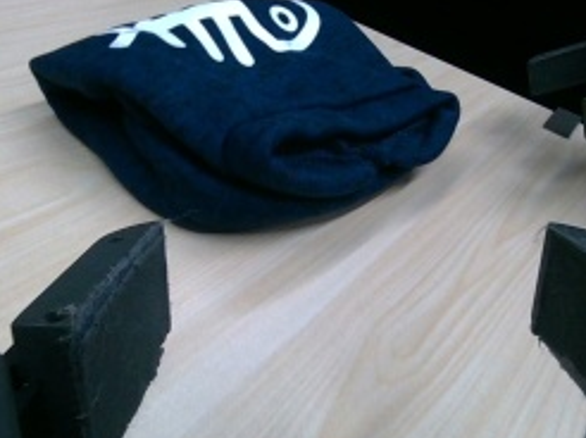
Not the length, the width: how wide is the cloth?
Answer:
Side to side, the width of the cloth is about 198 mm.
